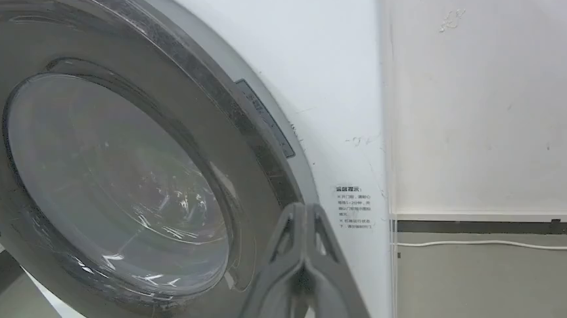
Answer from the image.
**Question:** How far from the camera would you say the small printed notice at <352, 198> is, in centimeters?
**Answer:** 28.3 centimeters.

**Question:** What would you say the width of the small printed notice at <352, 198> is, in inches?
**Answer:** 1.2 inches.

